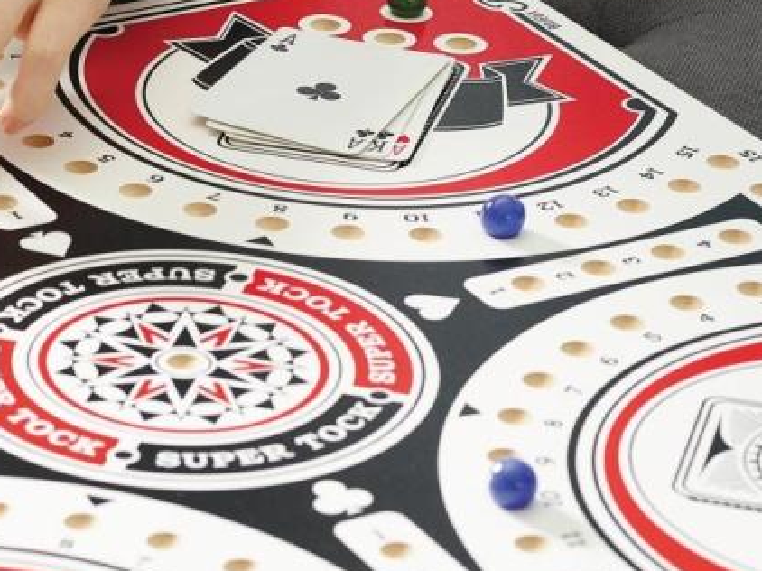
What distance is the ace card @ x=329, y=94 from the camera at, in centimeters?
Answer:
About 113.5 cm
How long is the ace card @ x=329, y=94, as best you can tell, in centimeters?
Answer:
About 7.8 cm
